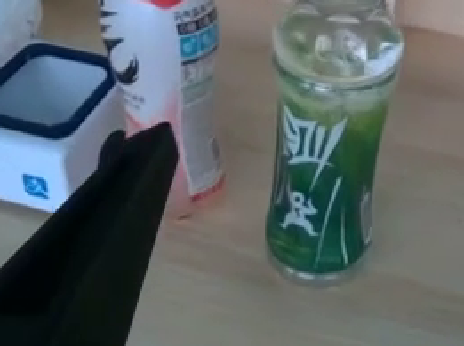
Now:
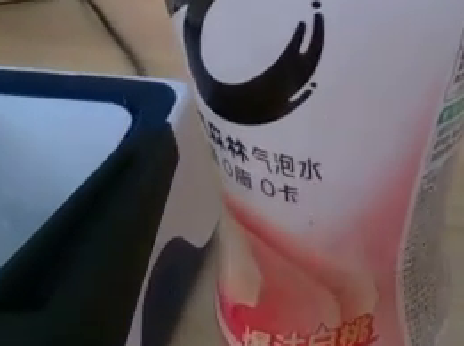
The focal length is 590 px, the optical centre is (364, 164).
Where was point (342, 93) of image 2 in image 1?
[146, 79]
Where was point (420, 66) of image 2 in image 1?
[168, 74]
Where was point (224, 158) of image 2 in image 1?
[120, 94]
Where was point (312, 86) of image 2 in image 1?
[137, 76]
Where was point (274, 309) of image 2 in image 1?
hidden
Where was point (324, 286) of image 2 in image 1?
hidden
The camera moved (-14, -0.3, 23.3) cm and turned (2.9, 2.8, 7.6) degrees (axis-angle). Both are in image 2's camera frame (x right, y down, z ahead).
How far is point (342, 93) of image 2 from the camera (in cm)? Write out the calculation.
Same point in image 1: (146, 79)
Lens distortion: small
With the camera's turn undone = (146, 79) rotated by (-2.9, -2.8, -7.6) degrees = (106, 140)
Shift in x = 106 - 342 = -236 px
Pixels from centre = 106 - 364 = -258 px
Depth = (focal length * move right - pixels from centre * move ahead) / shift = (590 * (-14) - (-258) * 23.3) / (-236) = (-8260 - (-6011.4)) / (-236) = -2248.6 / (-236) = 9.5 cm
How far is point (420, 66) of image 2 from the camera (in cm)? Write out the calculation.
Same point in image 1: (168, 74)
Lens distortion: small
With the camera's turn undone = (168, 74) rotated by (-2.9, -2.8, -7.6) degrees = (128, 132)
Shift in x = 128 - 420 = -292 px
Pixels from centre = 128 - 364 = -236 px
Depth = (focal length * move right - pixels from centre * move ahead) / shift = (590 * (-14) - (-236) * 23.3) / (-292) = (-8260 - (-5498.8)) / (-292) = -2761.2 / (-292) = 9.5 cm
